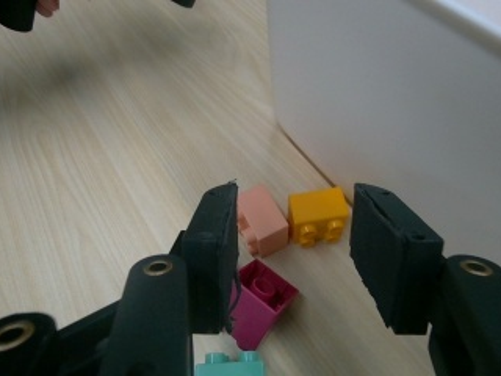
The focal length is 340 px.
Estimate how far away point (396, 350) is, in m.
0.18
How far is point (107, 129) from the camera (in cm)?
27.0
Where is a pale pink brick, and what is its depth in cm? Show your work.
Pixel: (263, 221)
Opposite edges: (248, 190), (274, 251)
Apparent size = sqrt((274 - 248)^2 + (251 - 190)^2) = 66 px
Real size: about 4.0 cm
Distance = focal length * real size / apparent size = 340 * 4.0 / 66 = 20.6 cm
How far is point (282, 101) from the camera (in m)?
0.22
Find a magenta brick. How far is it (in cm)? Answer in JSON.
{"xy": [263, 303], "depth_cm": 16.9}
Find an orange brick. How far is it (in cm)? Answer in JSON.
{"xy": [317, 216], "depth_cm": 19.0}
